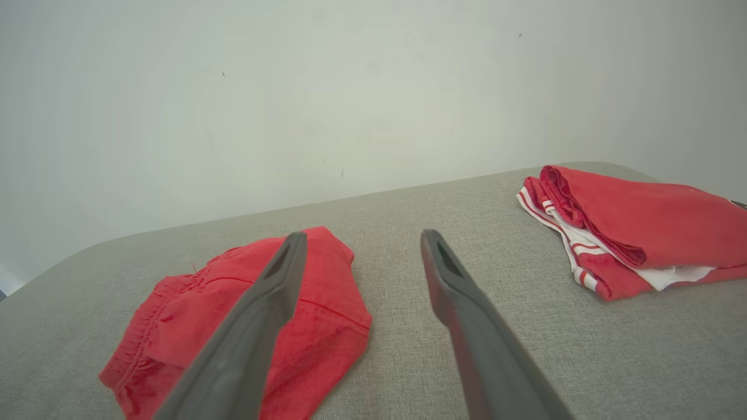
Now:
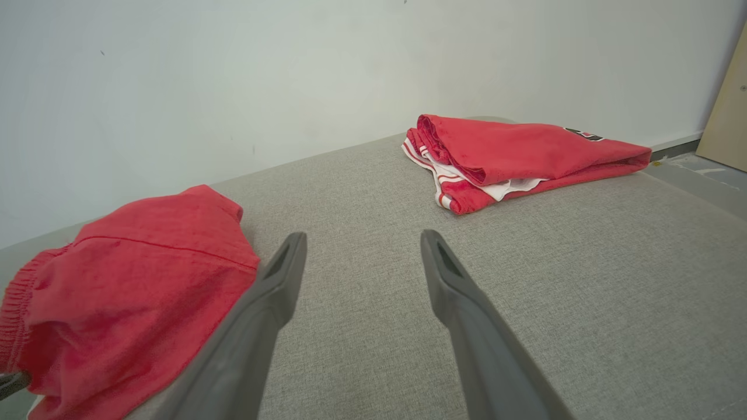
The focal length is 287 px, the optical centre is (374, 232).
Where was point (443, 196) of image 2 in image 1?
[586, 273]
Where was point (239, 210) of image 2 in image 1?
[352, 256]
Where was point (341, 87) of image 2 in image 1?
[440, 119]
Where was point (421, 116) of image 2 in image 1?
[547, 167]
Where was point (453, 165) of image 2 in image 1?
[589, 231]
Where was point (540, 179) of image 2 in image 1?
[710, 268]
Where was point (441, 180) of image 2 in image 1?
[578, 250]
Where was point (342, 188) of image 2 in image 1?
[450, 238]
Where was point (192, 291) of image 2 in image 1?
[311, 351]
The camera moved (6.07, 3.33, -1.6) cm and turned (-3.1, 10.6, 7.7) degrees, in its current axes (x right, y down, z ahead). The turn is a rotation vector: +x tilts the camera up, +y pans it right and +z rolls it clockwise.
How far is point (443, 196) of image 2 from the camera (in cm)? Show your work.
Same point in image 1: (586, 273)
Lens distortion: small
With the camera's turn undone = (586, 273) rotated by (3.1, -10.6, -7.7) degrees = (515, 232)
Shift in x = 515 − 443 = 72 px
Pixels from centre = 515 − 374 = 141 px
Depth = (focal length × move right − pixels from centre × move ahead) / shift = (287 × 6.07 − 141 × (-1.6)) / 72 = (1742.09 − (-225.6)) / 72 = 1967.69 / 72 = 27.3 cm
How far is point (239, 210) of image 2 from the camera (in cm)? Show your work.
Same point in image 1: (352, 256)
Lens distortion: small
With the camera's turn undone = (352, 256) rotated by (3.1, -10.6, -7.7) degrees = (300, 247)
Shift in x = 300 − 239 = 61 px
Pixels from centre = 300 − 374 = -74 px
Depth = (focal length × move right − pixels from centre × move ahead) / shift = (287 × 6.07 − (-74) × (-1.6)) / 61 = (1742.09 − 118.4) / 61 = 1623.69 / 61 = 26.6 cm
